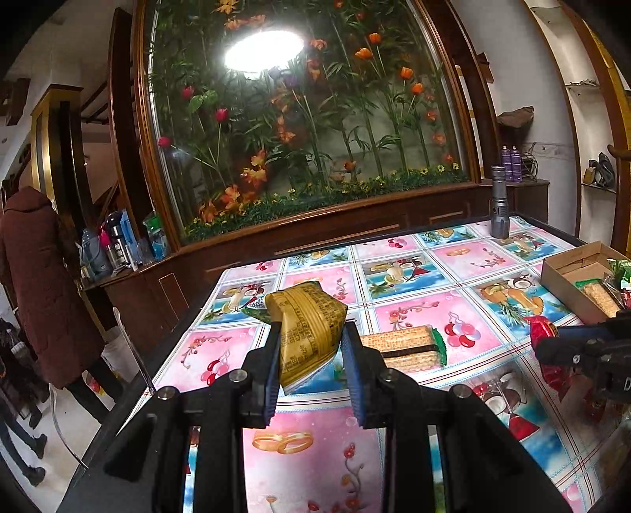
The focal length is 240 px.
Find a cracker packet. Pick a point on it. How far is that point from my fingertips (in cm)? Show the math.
Where the fingertips would meet: at (313, 329), depth: about 13.1 cm
Cracker packet: at (312, 317), depth: about 10.9 cm
Forward = object depth - fingertip depth = 10.9 - 13.1 = -2.2 cm
Right of the fingertips: about -0.1 cm
Down from the fingertips: about -1.1 cm
Total distance = sqrt(forward^2 + right^2 + down^2) = sqrt((-2.2)^2 + (-0.1)^2 + (-1.1)^2) = 2.5 cm
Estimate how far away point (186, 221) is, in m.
1.253
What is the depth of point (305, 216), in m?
1.180
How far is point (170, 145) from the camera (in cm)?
107.2
